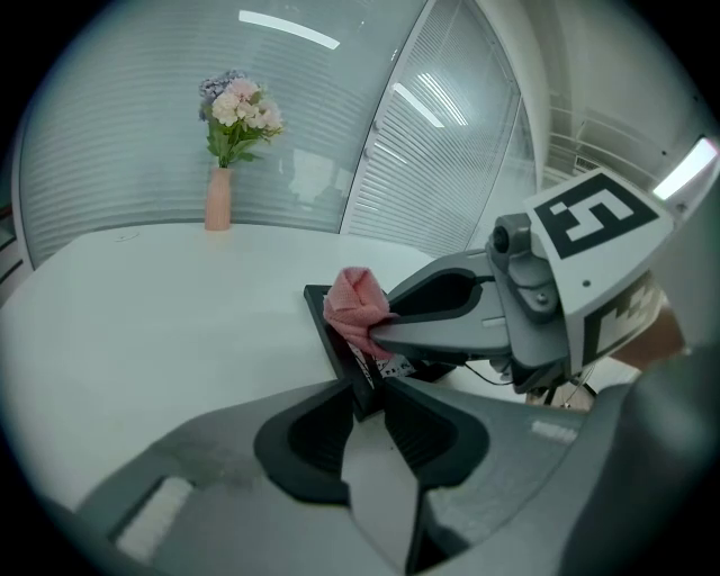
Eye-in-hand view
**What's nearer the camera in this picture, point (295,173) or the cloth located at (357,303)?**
the cloth located at (357,303)

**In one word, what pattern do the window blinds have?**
Stripes

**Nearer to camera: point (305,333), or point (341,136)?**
point (305,333)

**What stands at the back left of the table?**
It is a vase of flowers.

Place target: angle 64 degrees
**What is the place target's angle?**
The place target's angle is 64 degrees.

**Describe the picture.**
Two grippers work at a white table, one holding a pink cloth against a dark framed object, with a vase of flowers standing near a glass partition with blinds.

